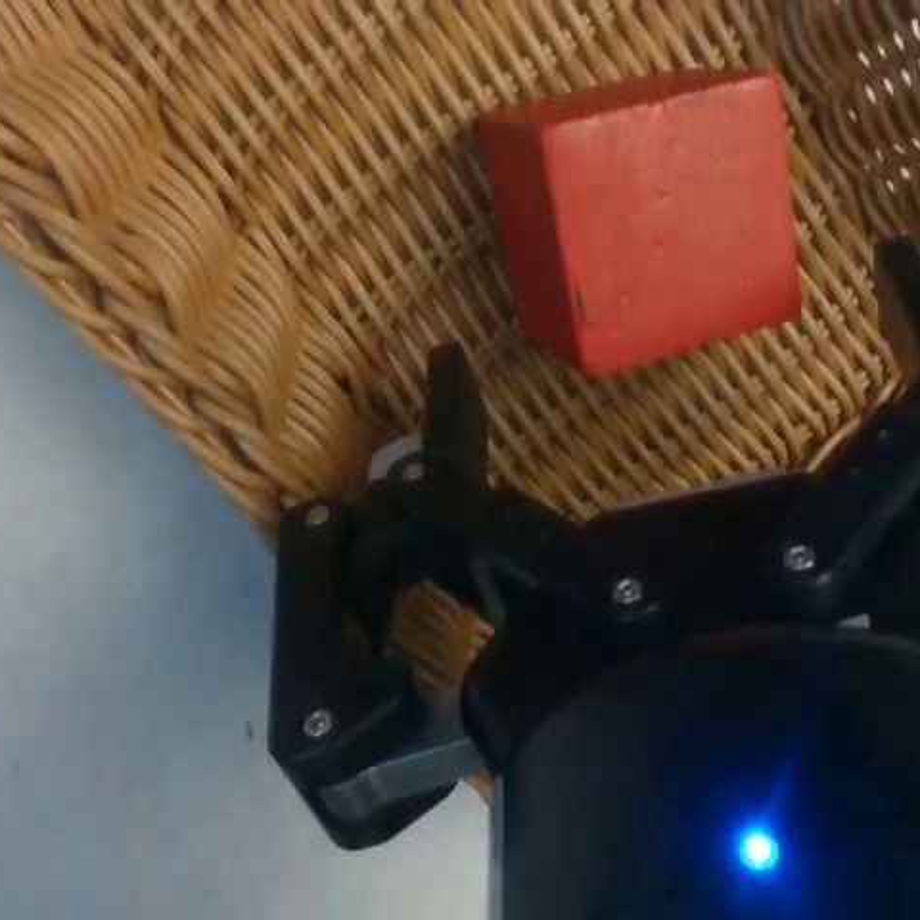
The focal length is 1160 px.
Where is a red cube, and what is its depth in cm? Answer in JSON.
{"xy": [643, 190], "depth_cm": 22.6}
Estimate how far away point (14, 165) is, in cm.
19.7
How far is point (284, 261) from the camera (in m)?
0.26
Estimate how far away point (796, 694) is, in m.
0.11
